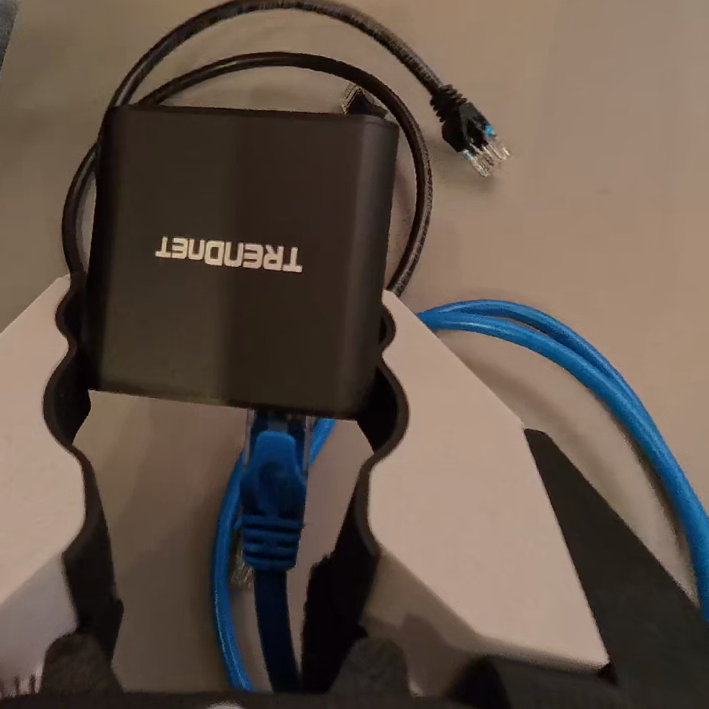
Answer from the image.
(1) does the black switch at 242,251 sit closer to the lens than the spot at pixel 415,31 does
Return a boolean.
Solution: true
